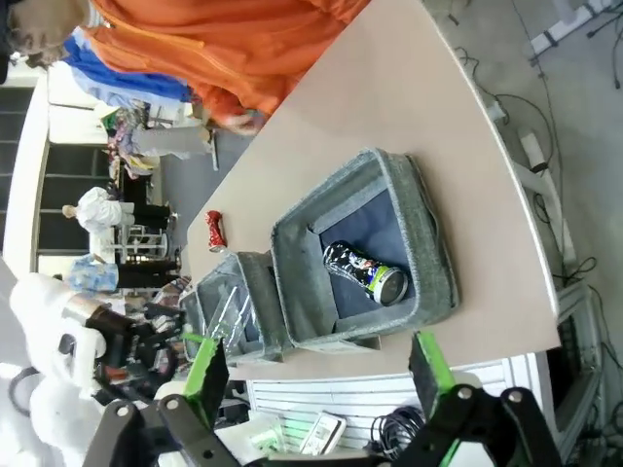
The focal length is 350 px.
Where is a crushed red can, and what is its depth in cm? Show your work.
Pixel: (217, 245)
Edge pixels: (213, 210), (218, 251)
Span in pixels = √((218 - 213)² + (251 - 210)²) = 41 px
True span ≈ 12.7 cm
Distance = focal length · true span / span in pixels = 350 · 12.7 / 41 = 108.4 cm
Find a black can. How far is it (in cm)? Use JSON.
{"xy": [385, 282], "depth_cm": 44.6}
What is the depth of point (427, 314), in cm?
38.1
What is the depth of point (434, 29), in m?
0.419
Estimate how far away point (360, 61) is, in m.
0.547
